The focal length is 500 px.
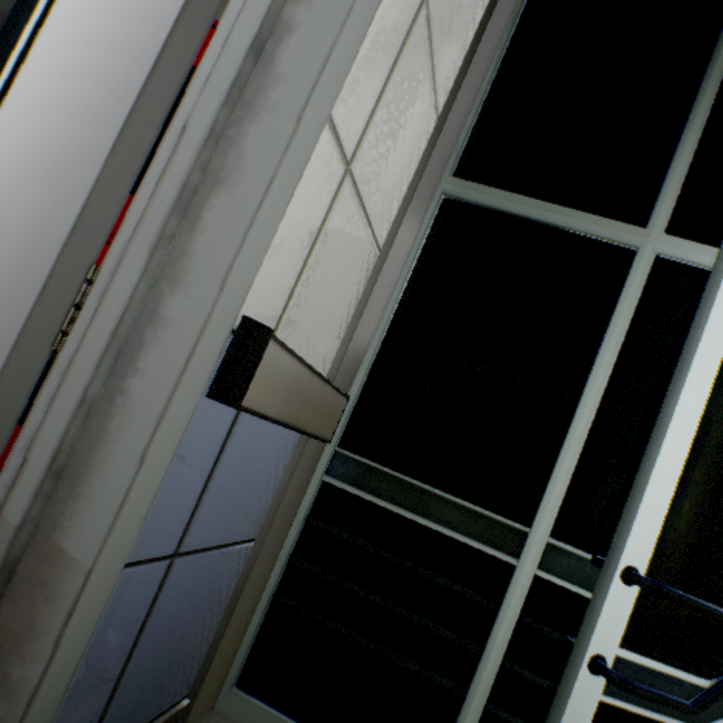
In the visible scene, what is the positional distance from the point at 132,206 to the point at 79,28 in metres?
0.48

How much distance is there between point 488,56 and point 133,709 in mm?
2367

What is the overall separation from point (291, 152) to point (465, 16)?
3.58ft

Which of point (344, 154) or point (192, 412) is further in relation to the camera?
point (344, 154)

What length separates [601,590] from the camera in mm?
1103

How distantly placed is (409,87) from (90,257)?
3.21 feet

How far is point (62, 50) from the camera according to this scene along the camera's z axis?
1.16 meters

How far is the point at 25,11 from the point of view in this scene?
1391 mm

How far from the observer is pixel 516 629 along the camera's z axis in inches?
57.9

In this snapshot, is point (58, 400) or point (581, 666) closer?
point (58, 400)

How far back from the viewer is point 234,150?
3.15ft

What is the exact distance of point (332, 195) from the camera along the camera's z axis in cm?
123

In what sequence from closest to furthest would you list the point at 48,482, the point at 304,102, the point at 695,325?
the point at 48,482
the point at 304,102
the point at 695,325

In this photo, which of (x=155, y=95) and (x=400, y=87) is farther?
(x=400, y=87)

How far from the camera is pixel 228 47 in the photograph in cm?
98

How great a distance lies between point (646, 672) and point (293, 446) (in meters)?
1.10

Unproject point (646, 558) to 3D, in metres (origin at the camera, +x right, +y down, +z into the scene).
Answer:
(0.68, 0.47, 1.11)

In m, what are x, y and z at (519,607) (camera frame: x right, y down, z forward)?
(0.50, 0.78, 1.46)

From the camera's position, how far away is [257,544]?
4.91ft

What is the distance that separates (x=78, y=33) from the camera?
3.76 feet

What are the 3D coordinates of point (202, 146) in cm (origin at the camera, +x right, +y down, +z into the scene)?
(-28, -38, 94)

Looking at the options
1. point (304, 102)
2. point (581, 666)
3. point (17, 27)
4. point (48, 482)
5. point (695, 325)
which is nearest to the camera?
point (48, 482)

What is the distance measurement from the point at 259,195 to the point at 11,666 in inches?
35.2
